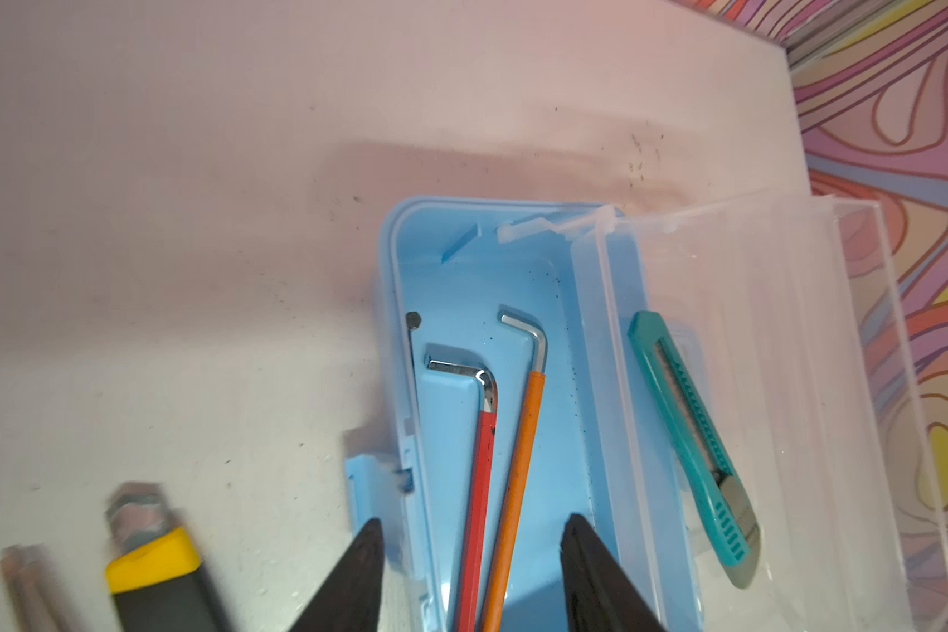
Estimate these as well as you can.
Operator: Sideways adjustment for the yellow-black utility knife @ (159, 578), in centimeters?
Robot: 13.5 centimeters left
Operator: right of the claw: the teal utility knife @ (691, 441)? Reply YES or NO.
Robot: YES
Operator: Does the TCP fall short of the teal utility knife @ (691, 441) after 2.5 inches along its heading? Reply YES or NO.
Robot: YES
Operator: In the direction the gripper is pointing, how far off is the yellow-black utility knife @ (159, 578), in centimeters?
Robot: ~4.0 centimeters
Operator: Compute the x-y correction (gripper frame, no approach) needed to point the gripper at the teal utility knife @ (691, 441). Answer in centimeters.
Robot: 12.3 centimeters right, then 5.6 centimeters down
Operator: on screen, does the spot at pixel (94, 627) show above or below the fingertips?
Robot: below
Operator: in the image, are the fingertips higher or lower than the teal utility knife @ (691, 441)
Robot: lower
